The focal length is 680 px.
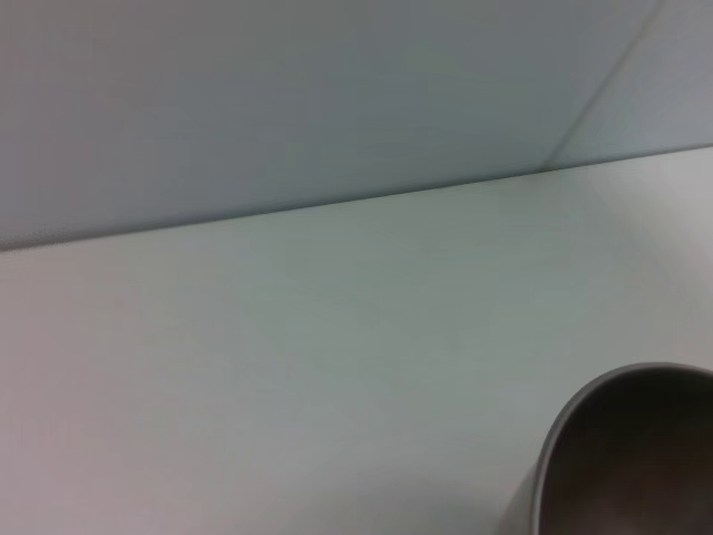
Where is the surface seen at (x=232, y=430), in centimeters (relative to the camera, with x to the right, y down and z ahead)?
(-4.9, 6.8, 28.7)

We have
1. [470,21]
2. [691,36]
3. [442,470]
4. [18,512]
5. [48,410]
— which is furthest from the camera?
[691,36]

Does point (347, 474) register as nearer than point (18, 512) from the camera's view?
No

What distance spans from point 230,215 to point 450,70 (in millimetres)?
146

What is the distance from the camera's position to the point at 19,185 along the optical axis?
291mm

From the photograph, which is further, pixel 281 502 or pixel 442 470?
pixel 442 470

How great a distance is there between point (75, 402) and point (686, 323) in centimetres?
36.9

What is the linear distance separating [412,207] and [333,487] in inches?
8.00

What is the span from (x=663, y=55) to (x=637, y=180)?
0.346ft

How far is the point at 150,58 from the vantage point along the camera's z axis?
0.278 meters

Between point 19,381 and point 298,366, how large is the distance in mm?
117

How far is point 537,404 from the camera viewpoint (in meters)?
0.353

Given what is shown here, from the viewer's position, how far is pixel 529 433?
13.31 inches

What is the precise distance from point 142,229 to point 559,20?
26.2 centimetres

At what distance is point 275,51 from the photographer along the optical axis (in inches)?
12.09

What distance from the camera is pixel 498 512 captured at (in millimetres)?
302

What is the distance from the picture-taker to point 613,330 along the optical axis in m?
0.414

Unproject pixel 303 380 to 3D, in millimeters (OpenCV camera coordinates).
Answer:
(-21, 51, 315)

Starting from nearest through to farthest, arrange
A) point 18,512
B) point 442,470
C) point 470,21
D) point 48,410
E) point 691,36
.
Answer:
point 18,512 → point 48,410 → point 442,470 → point 470,21 → point 691,36

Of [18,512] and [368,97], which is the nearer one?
[18,512]

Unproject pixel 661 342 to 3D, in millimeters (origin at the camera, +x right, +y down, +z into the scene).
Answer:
(192, 45, 421)

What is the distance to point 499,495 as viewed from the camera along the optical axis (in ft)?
1.010

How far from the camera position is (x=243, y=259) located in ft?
1.168
